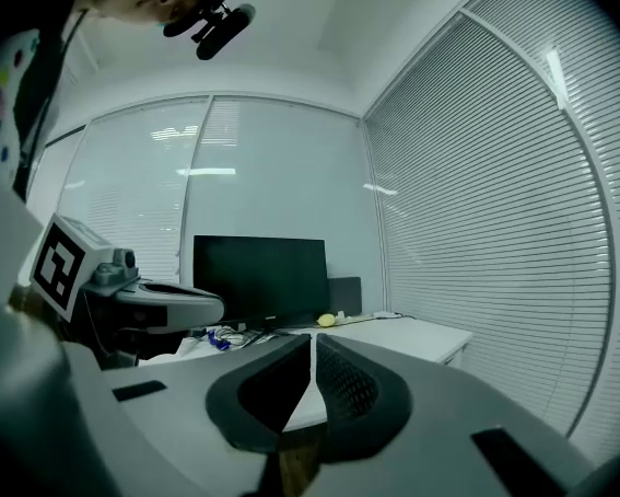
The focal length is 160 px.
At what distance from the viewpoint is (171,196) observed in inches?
31.42

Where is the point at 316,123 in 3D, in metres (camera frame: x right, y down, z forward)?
(0.045, -0.987, 1.138)

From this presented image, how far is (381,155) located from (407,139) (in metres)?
0.26

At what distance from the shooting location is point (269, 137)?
1018 millimetres

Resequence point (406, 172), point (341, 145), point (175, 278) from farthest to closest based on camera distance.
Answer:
point (341, 145), point (406, 172), point (175, 278)

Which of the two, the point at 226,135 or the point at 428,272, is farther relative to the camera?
the point at 226,135

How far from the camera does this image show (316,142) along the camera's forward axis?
1109mm

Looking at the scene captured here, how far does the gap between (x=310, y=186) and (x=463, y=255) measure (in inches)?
36.61

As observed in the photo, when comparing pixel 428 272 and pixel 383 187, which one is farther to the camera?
pixel 383 187

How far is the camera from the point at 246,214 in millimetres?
918

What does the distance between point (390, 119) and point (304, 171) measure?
0.72 meters

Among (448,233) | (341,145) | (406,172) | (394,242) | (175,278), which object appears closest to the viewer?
(448,233)

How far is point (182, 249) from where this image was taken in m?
0.79

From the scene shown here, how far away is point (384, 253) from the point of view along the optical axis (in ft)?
3.59

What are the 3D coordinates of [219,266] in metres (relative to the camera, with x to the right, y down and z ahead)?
(-0.379, 0.073, 0.643)

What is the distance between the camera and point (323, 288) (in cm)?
83.9

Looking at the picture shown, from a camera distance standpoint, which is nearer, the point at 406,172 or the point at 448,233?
the point at 448,233

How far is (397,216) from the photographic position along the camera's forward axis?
0.97 m

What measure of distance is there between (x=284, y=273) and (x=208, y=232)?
1.646 feet

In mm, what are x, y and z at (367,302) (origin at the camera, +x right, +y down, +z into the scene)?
(392, 366, 1048)

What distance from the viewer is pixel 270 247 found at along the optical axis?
0.76 m

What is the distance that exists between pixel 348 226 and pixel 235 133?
1.00m

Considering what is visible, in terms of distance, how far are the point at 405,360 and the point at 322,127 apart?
1477 mm
